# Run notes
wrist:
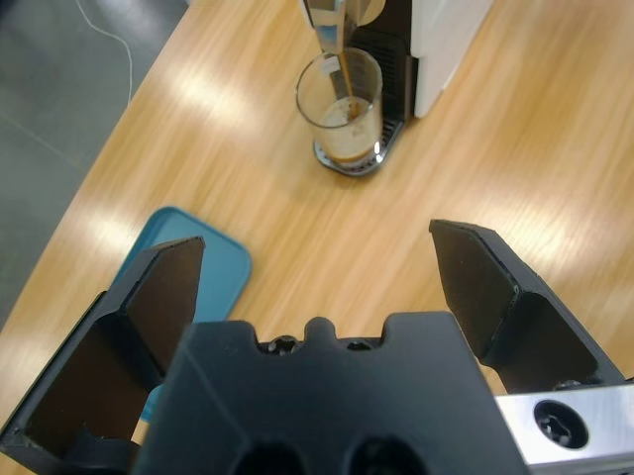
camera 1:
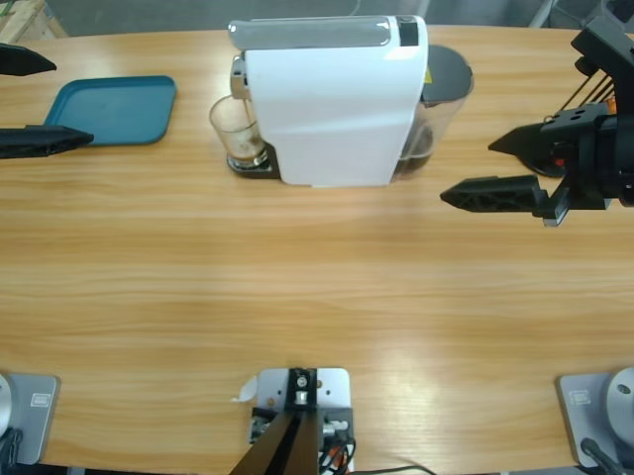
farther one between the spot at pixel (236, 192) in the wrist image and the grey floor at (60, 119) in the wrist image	The grey floor at (60, 119) in the wrist image.
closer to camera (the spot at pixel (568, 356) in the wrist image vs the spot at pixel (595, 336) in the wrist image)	The spot at pixel (568, 356) in the wrist image.
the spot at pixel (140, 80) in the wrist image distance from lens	151.6 centimeters.
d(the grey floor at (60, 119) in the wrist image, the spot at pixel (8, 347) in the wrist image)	182.3 centimeters.
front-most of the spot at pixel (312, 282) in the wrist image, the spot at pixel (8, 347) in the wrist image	The spot at pixel (312, 282) in the wrist image.
